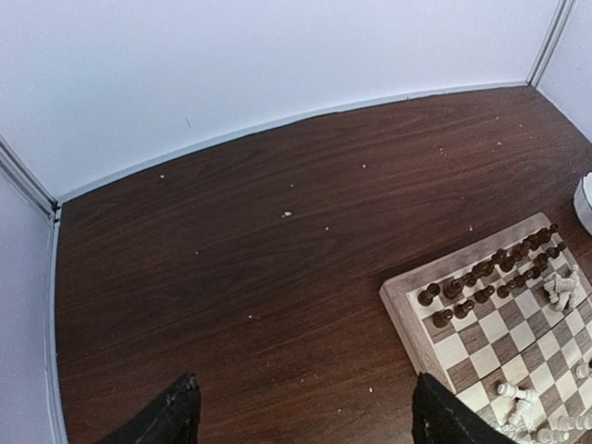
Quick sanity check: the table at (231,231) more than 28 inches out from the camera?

no

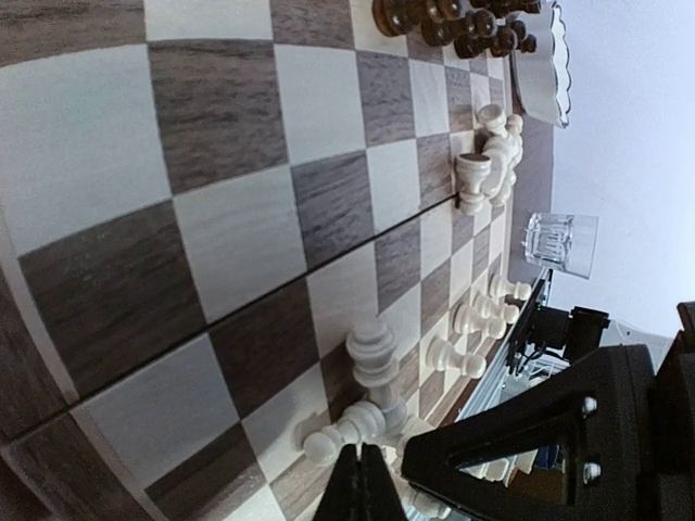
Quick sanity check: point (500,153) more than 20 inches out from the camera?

no

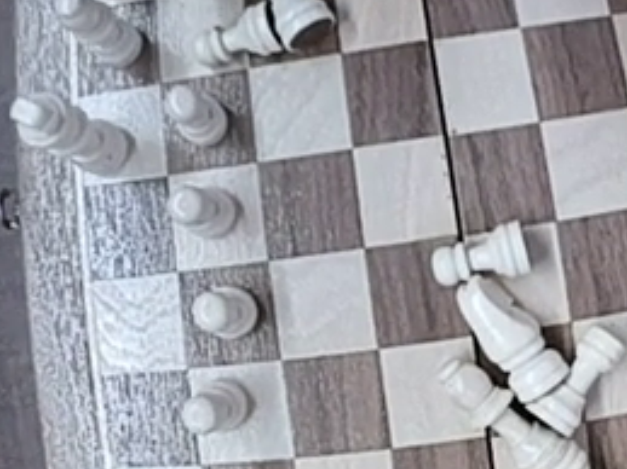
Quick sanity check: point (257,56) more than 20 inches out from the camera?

no

